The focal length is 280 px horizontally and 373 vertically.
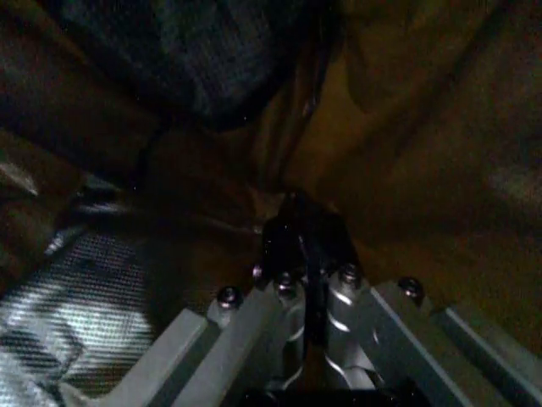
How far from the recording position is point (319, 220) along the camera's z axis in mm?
122

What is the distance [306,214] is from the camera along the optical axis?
0.125 meters

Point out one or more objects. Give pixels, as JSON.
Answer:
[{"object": "brown-lit folds", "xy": [407, 127]}]

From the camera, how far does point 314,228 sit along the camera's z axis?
11.7cm
